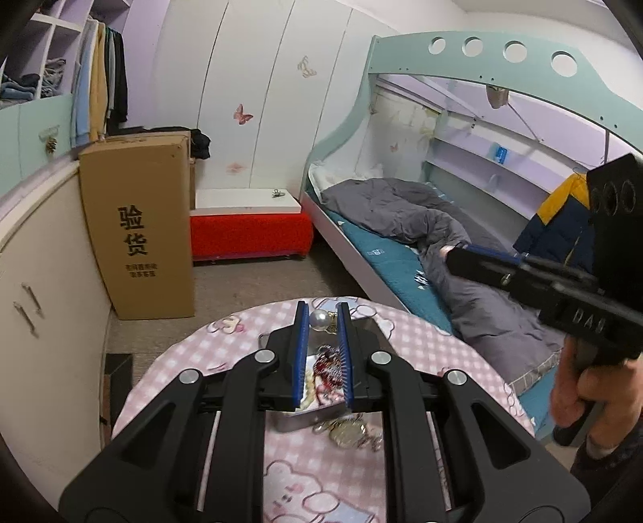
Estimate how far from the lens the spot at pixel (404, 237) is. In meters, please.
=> 1.27 m
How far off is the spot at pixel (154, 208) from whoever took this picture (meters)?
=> 0.75 m
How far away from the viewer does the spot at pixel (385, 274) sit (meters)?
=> 1.03 m
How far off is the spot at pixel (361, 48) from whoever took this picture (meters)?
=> 1.30 m
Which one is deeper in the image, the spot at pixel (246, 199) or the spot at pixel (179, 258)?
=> the spot at pixel (246, 199)
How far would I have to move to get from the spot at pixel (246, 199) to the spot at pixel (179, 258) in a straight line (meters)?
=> 0.64 m
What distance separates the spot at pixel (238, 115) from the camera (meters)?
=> 1.30 m
